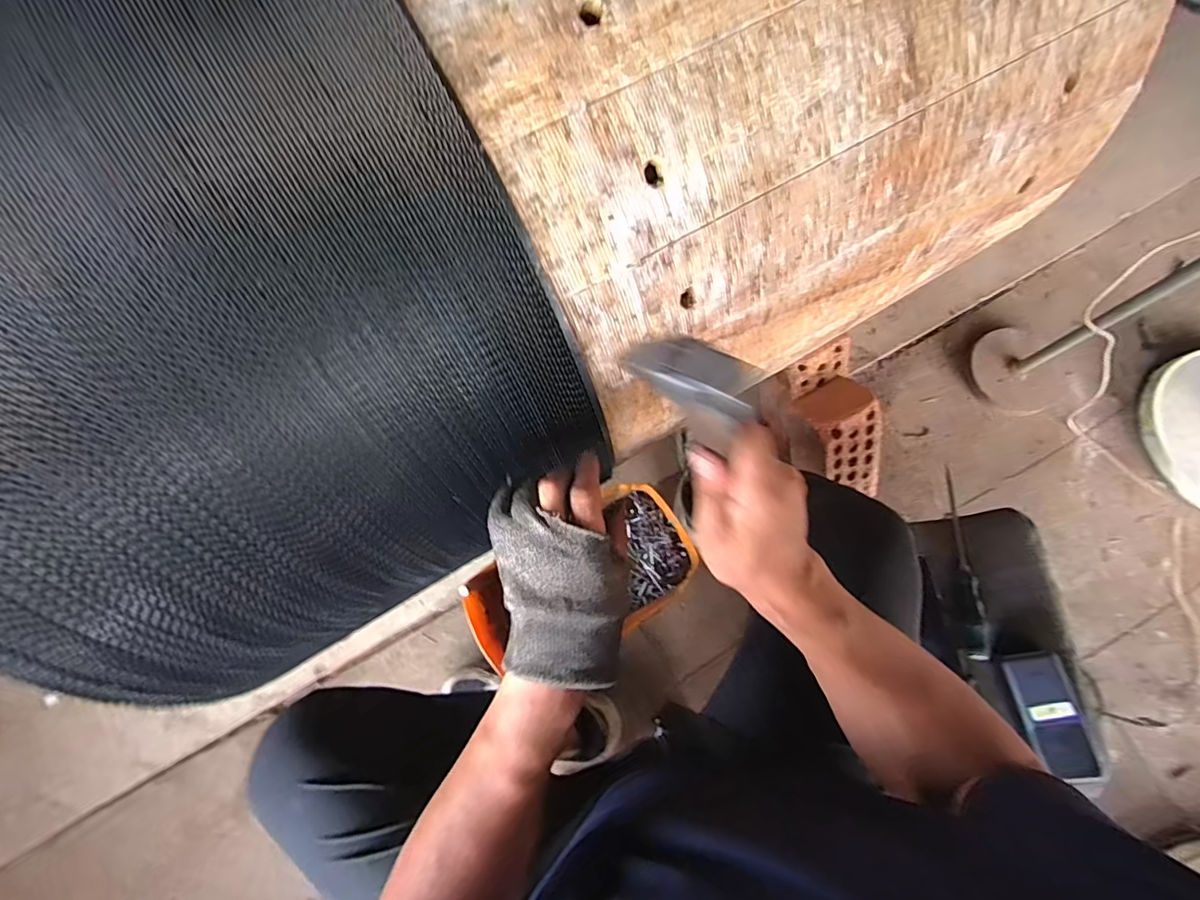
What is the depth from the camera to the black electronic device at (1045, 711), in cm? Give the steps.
Edges: (1029, 653), (1079, 787)
Physical size parallel to the image plane ≈ 15.9 cm
Size in pixels = sqrt((1079 - 1029)^2 + (787 - 653)^2) = 143 px
Focal length ≈ 530 px
Distance = focal length * physical size / size in pixels = 530 * 15.9 / 143 = 58.9 cm
